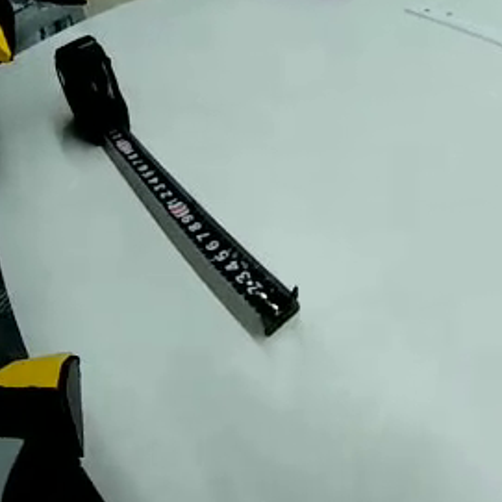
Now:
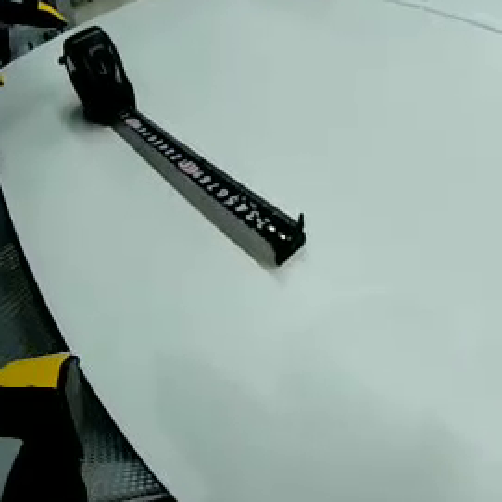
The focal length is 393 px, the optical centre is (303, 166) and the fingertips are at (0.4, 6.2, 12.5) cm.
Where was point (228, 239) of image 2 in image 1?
[216, 299]
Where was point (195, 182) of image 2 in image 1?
[183, 229]
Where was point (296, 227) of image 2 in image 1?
[289, 296]
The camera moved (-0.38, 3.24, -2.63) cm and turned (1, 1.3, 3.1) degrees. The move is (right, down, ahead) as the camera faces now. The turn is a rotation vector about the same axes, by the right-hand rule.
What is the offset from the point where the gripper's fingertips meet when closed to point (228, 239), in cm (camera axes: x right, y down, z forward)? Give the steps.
Same point in image 1: (216, 299)
Lens distortion: small
With the camera's turn undone = (216, 299) rotated by (-1, -1.3, -3.1) degrees = (214, 312)
Shift in y = 312 - 239 = 73 px
Pixels from centre = 312 - 166 = 146 px
Depth = (focal length · move down - pixels from centre · move ahead) / shift = (393 · 3.24 - 146 · (-2.63)) / 73 = (1273.32 - (-383.98)) / 73 = 1657.3 / 73 = 22.7 cm
Right of the camera = (x - centre x) · depth / focal length = (228 - 303) · 22.7 / 393 = -4.3 cm
Down from the camera = (y - centre y) · depth / focal length = (239 - 166) · 22.7 / 393 = 4.2 cm
From the fingertips = (right, down, depth) - fingertips = (-4.3, 4.2, 22.7) - (0.4, 6.2, 12.5) = (-4.7, -2.0, 10.2) cm
Between the fingers? no
